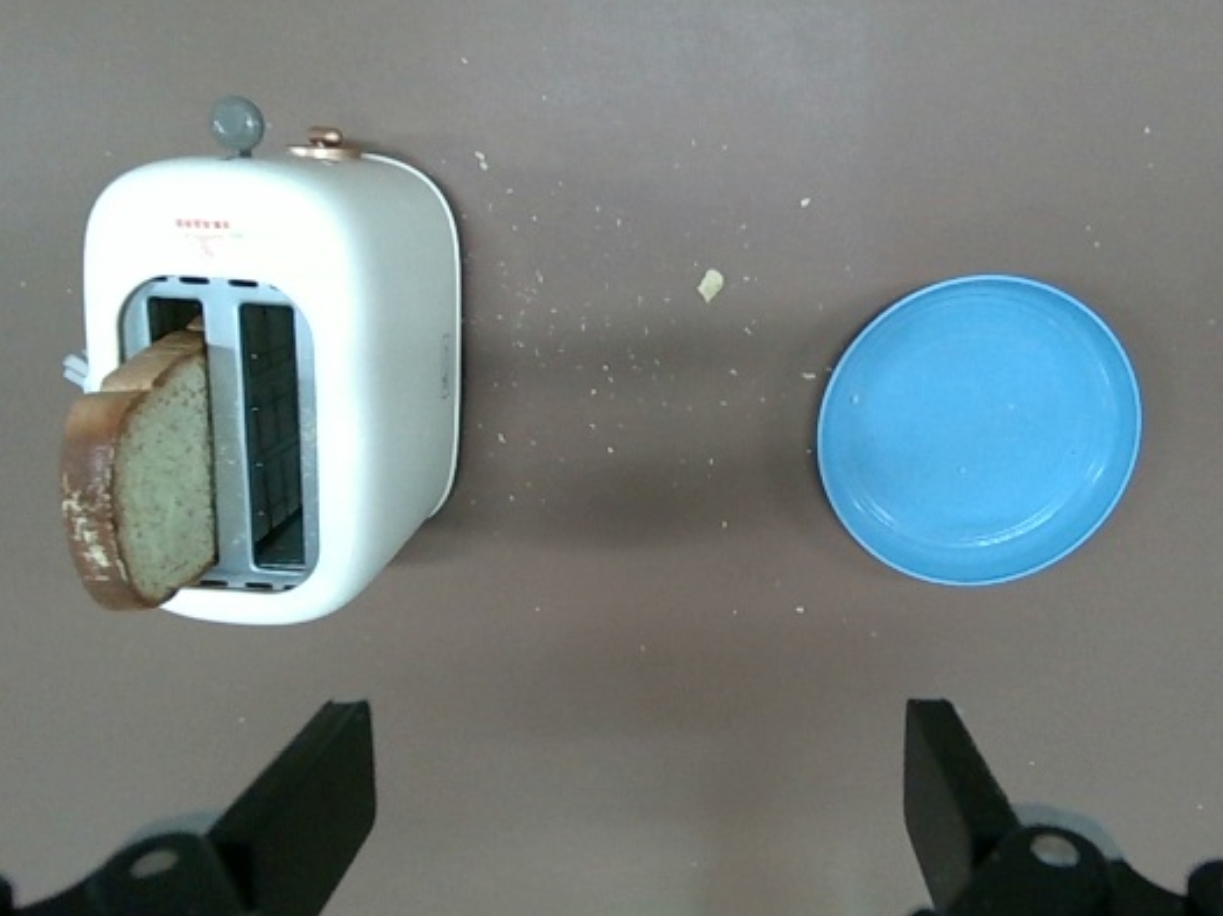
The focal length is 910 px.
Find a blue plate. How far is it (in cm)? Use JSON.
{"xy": [979, 432], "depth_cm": 56.8}
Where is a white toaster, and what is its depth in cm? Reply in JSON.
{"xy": [310, 257], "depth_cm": 39.3}
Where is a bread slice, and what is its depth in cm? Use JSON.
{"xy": [136, 451], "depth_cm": 36.2}
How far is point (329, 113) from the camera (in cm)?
53.2
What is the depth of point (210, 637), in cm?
61.5
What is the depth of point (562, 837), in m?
0.649
